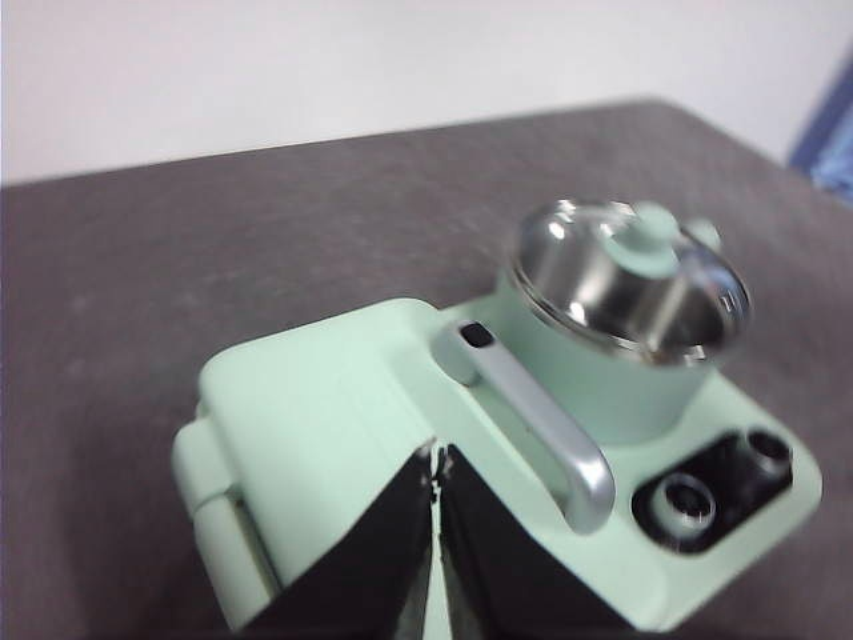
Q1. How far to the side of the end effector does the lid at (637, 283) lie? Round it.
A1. right 12 cm

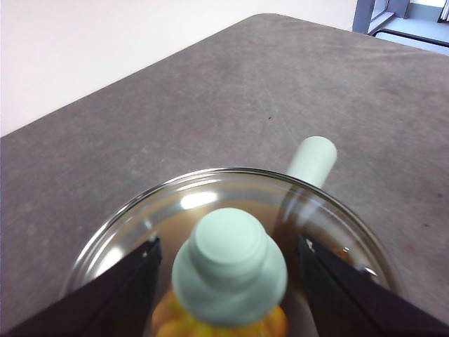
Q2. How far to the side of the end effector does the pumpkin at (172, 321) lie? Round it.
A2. left 3 cm

